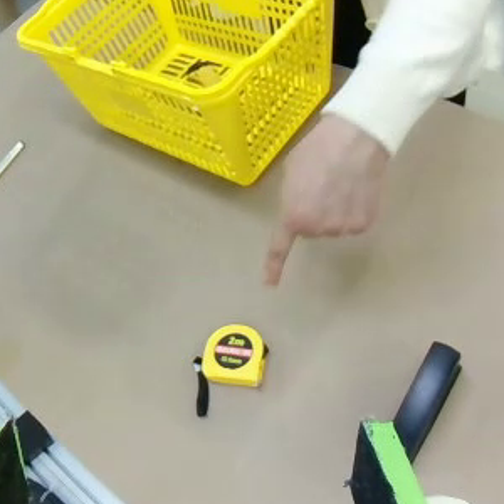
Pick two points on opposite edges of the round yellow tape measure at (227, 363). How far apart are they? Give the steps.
True size ~ 7.2 cm
Edges: (199, 378), (264, 344)
Apparent size = sqrt((264 - 199)**2 + (378 - 344)**2) = 73 px
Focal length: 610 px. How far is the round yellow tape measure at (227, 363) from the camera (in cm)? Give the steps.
Depth = focal length * true size / apparent size = 610 * 7.2 / 73 = 60.2 cm
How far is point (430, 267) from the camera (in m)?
0.59
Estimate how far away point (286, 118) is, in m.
0.69
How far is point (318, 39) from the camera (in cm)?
65.0
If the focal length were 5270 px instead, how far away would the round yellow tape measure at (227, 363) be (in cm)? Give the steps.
Depth = focal length * true size / apparent size = 5270 * 7.2 / 73 = 519.8 cm
